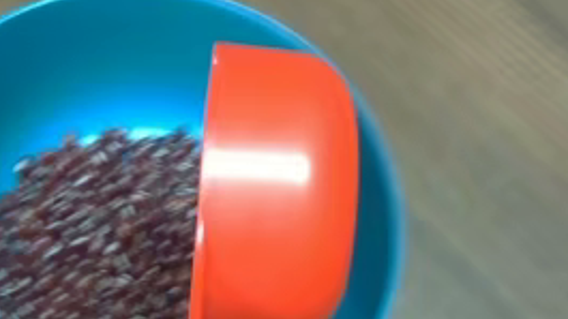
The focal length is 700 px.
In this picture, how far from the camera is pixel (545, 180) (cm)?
About 38.3 cm

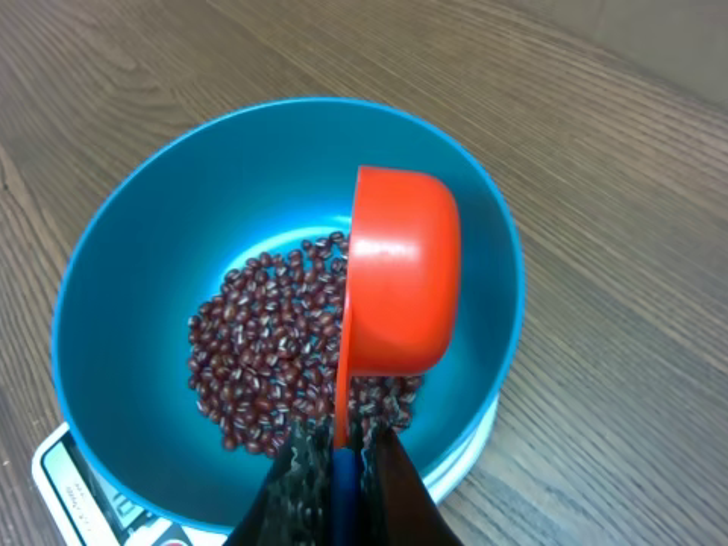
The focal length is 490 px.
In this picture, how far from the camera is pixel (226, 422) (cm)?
About 20.5 cm

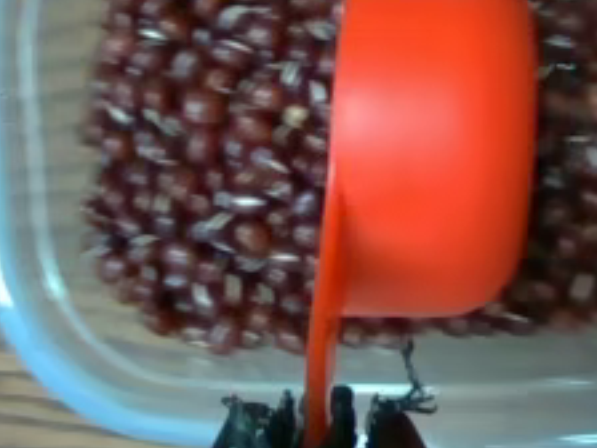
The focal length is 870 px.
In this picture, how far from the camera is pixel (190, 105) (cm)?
About 17.2 cm

